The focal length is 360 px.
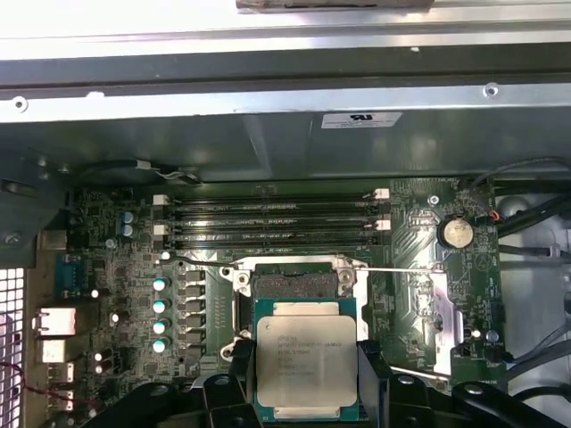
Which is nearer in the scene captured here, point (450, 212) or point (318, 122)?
point (318, 122)

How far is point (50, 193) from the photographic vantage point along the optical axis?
19.8 cm

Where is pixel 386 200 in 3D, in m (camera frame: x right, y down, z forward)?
(0.069, -0.012, 0.235)

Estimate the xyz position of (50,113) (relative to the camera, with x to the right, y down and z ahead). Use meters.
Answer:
(-0.069, -0.031, 0.104)

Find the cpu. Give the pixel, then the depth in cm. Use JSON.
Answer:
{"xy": [305, 358], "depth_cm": 15.0}

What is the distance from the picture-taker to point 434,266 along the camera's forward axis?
0.244 m

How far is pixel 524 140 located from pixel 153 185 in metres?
0.226

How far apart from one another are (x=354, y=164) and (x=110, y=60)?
150 millimetres

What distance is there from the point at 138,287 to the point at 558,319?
301 mm

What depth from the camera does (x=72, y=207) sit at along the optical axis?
0.819ft

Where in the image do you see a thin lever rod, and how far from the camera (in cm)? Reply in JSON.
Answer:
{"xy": [397, 270], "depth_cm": 24.4}

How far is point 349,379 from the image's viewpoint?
149mm

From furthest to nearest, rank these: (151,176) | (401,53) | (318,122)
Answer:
(151,176) > (318,122) > (401,53)

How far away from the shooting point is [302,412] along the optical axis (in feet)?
0.495

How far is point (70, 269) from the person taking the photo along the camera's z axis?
0.240m

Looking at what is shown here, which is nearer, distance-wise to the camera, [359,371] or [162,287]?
[359,371]

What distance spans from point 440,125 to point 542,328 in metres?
0.198

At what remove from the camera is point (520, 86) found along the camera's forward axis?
101 millimetres

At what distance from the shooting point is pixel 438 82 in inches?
3.99
